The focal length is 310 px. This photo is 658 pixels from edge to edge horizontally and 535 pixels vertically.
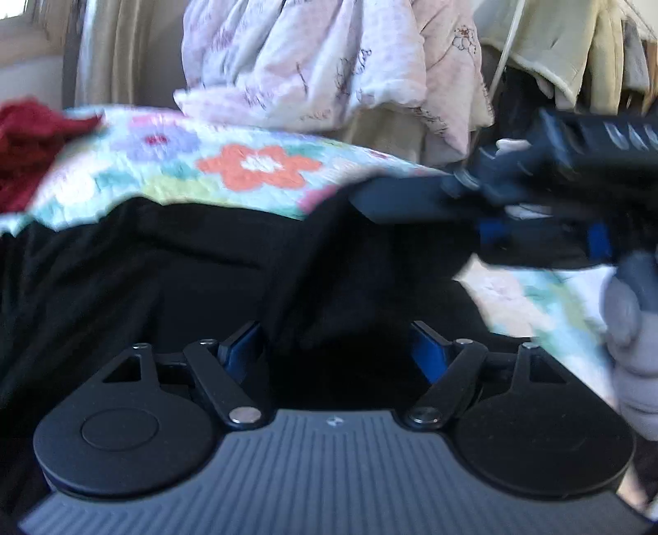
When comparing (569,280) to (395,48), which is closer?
(569,280)

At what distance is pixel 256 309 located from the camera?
0.695 ft

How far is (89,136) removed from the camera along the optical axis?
1.240 feet

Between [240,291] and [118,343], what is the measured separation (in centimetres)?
9.9

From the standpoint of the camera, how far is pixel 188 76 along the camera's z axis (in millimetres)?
701

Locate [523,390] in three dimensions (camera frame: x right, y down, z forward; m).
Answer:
(0.048, 0.034, 0.061)

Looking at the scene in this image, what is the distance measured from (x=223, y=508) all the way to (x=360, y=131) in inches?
35.37

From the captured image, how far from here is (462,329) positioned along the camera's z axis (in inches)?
9.10

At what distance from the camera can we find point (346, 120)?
26.30 inches

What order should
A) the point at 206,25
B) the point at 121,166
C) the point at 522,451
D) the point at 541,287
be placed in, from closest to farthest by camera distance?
the point at 522,451 < the point at 121,166 < the point at 541,287 < the point at 206,25

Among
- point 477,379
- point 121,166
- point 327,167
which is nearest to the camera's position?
point 477,379

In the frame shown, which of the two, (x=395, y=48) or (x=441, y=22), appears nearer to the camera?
(x=395, y=48)

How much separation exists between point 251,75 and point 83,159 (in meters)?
0.403

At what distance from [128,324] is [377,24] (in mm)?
688

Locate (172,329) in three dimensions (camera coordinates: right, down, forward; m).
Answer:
(-0.105, 0.048, 0.177)

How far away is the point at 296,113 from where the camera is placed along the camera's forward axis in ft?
1.893

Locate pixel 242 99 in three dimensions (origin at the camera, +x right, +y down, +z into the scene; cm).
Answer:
(-18.1, -31.2, 54.0)

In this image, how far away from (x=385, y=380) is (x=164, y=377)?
14.6 cm

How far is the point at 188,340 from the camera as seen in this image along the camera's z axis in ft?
0.574

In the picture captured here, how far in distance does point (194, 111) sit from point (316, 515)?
2.180ft

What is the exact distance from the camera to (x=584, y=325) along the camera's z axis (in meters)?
0.327

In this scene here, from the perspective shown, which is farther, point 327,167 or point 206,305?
point 327,167

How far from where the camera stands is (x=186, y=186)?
0.334m
